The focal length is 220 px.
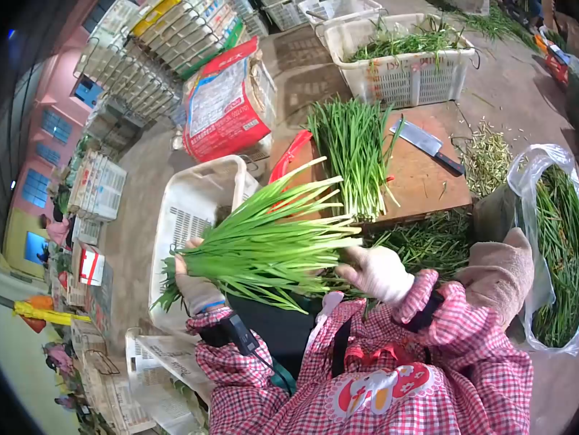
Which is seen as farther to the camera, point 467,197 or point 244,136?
point 244,136

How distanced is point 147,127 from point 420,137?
2916 millimetres

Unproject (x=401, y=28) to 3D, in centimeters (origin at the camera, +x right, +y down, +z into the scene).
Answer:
(51.9, -90.9, 67.2)

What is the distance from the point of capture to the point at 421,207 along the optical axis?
51.7 cm

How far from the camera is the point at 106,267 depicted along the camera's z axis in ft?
6.367

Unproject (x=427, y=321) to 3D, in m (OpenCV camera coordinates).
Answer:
(0.217, 0.168, 0.277)

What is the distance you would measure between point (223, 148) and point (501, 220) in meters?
1.109

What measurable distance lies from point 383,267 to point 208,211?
0.961 meters

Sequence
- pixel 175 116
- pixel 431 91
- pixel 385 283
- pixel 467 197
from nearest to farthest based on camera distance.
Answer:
pixel 385 283, pixel 467 197, pixel 431 91, pixel 175 116

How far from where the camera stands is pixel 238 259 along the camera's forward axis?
0.349 meters

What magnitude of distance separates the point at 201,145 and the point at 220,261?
0.765 m

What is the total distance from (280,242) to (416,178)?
44.7cm

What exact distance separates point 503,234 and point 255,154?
1.093 metres

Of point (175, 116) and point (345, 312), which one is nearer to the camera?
point (345, 312)

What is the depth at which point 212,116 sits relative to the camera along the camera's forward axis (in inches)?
34.42

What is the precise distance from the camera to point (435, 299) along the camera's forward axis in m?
0.267

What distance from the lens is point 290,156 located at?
0.727 meters

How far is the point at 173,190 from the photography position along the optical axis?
3.082 ft

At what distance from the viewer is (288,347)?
49.5 centimetres

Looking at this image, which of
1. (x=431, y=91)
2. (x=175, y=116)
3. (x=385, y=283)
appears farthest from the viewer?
(x=175, y=116)

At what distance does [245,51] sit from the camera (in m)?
1.056

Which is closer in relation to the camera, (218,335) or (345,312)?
(218,335)

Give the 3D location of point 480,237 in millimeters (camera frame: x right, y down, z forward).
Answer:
(622, 70, 529)
